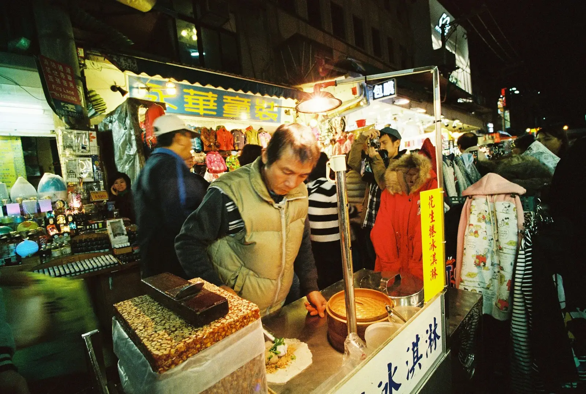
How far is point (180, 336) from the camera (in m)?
0.633
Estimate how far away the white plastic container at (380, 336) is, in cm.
119.1
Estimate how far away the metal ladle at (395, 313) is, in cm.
132.2
